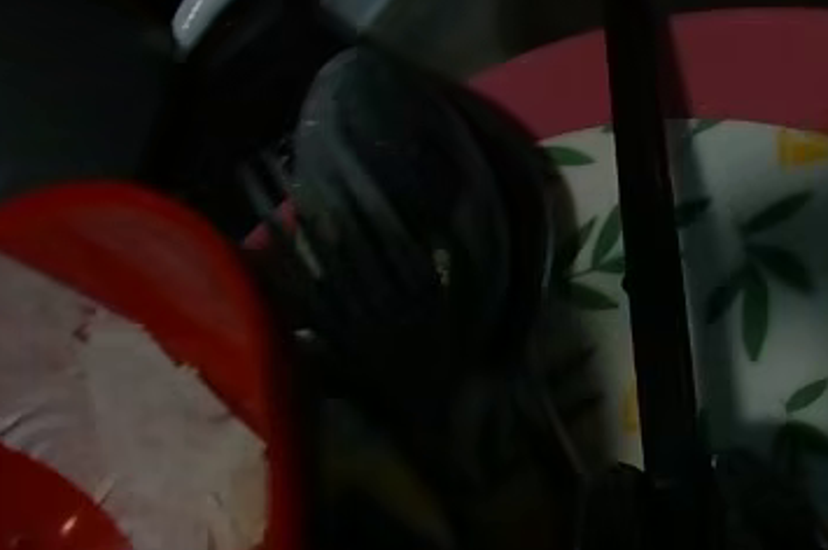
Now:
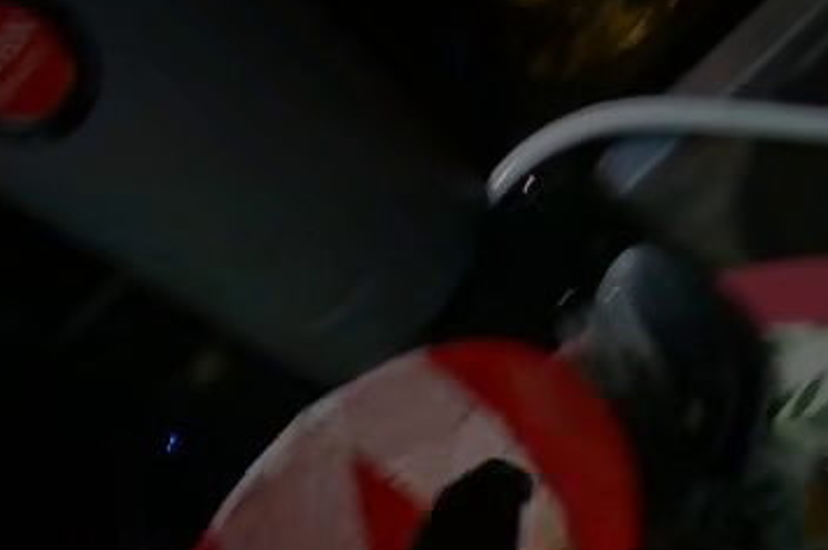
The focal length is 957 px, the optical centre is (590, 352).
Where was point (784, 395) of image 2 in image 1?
[580, 230]
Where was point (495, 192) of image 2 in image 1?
[186, 34]
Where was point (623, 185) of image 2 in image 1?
[360, 17]
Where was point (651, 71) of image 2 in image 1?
out of view
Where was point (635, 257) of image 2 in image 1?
[345, 67]
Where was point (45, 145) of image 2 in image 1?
out of view
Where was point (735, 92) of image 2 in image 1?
out of view
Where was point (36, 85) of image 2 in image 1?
out of view
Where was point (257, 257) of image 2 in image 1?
out of view
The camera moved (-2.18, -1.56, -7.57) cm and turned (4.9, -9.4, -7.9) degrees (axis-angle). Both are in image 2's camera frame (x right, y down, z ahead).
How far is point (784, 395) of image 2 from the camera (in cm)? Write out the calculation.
In image 1: (580, 230)
Lens distortion: small
Without the rotation = (580, 230) rotated by (-4.9, 9.4, 7.9) degrees = (749, 322)
Shift in y = 322 - 395 = -73 px
Pixels from centre = 322 - 352 = -30 px
Depth = (focal length · move down - pixels from centre · move ahead) / shift = (957 · (-1.56) - (-30) · (-7.57)) / (-73) = (-1492.92 - 227.1) / (-73) = -1720.02 / (-73) = 23.6 cm
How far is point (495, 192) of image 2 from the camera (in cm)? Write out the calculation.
In image 1: (186, 34)
Lens distortion: small
Without the rotation = (186, 34) rotated by (-4.9, 9.4, 7.9) degrees = (405, 98)
Shift in y = 98 - 192 = -94 px
Pixels from centre = 98 - 352 = -254 px
Depth = (focal length · move down - pixels from centre · move ahead) / shift = (957 · (-1.56) - (-254) · (-7.57)) / (-94) = (-1492.92 - 1922.78) / (-94) = -3415.7 / (-94) = 36.3 cm
